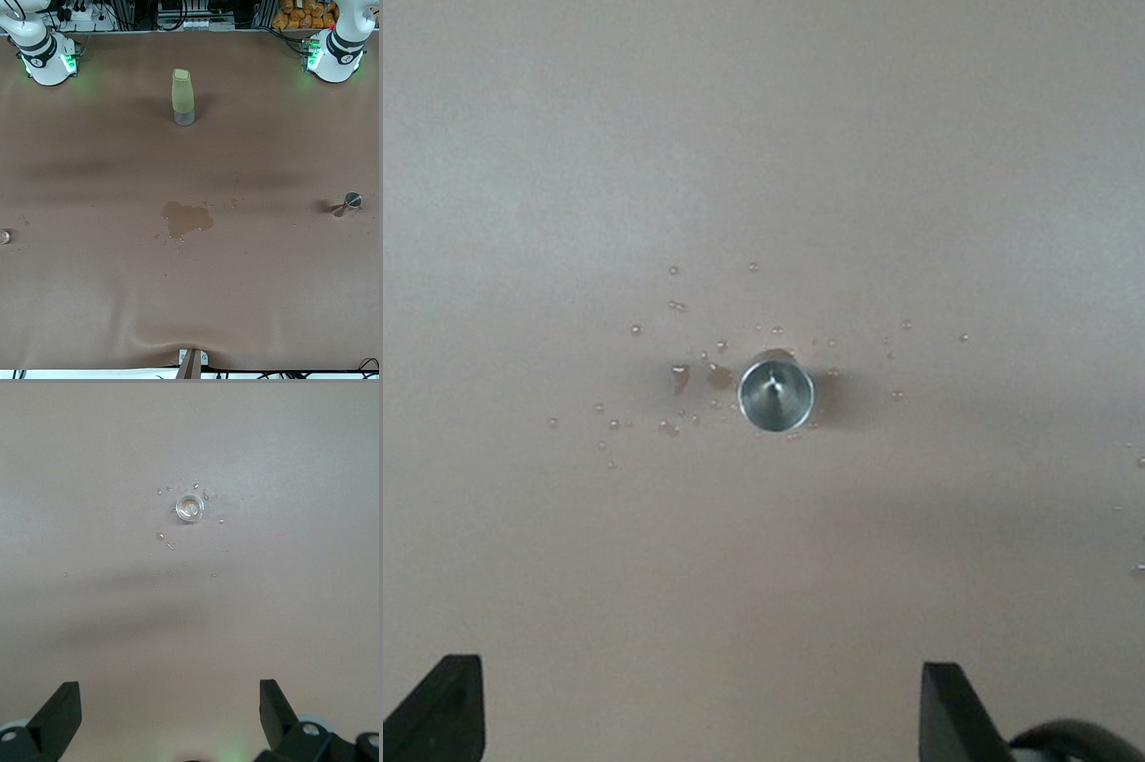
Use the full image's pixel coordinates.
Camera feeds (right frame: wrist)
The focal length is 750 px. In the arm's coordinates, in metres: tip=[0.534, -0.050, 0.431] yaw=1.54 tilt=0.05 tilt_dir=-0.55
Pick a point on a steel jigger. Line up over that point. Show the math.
Steel jigger: at (775, 394)
Where the gripper would land: (750, 423)
Error right in the picture ≈ 0.019 m
Error up in the picture ≈ 0.035 m
Picture right, in the arm's axes = (cos(yaw), sin(yaw)) = (cos(1.54), sin(1.54)) = (0.031, 1.000)
Picture up, in the arm's axes = (-sin(yaw), cos(yaw)) = (-1.000, 0.031)
Move = error right × picture right + error up × picture up = 0.019 × (0.031, 1.000) + 0.035 × (-1.000, 0.031) = (-0.034, 0.020) m
New position = tip + move = (0.534, -0.050) + (-0.034, 0.020) = (0.500, -0.030) m
Distance to move = √((-0.034)² + 0.020²) = 0.039 m
Lined up to begin with (within 0.02 m)? 0.039 ≥ 0.02, so no
